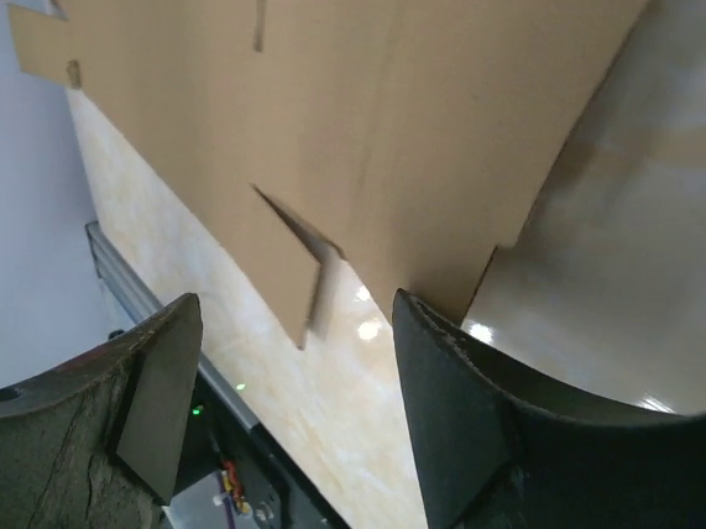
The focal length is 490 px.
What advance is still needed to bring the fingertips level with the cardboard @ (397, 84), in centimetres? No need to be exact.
4 centimetres
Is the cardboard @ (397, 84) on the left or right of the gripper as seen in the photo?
Right
